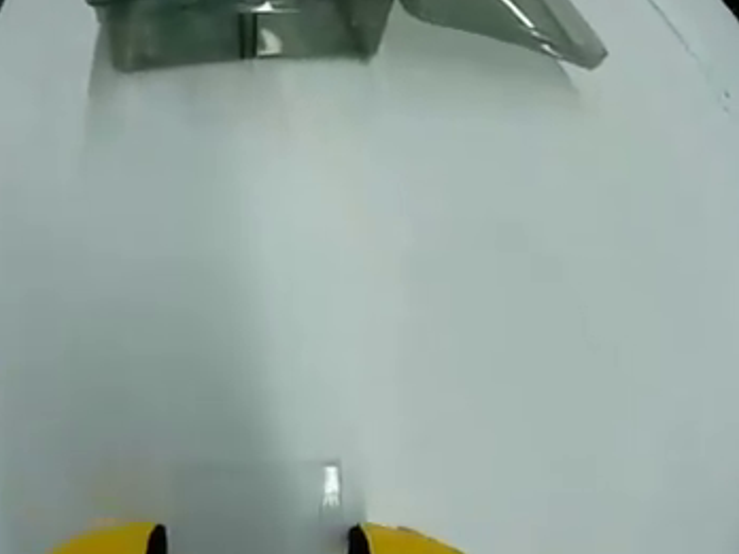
### Has the spot at pixel <238, 243> got more than 60 mm of space between it and the camera?
yes

### Between the spot at pixel <642, 327> and the spot at pixel <636, 217>, what's the distance?
approx. 57 mm

### Need to know the nearer one: the spot at pixel <595, 113> or the spot at pixel <279, 408>.
the spot at pixel <279, 408>

### Find which of the spot at pixel <485, 187> and the spot at pixel <179, 327> lies farther from the camera.
the spot at pixel <485, 187>

### I need to know: is the spot at pixel <636, 217> over 300 mm from the camera?
no

### Give the depth of the spot at pixel <642, 327> relative to the camera.
approx. 174 mm

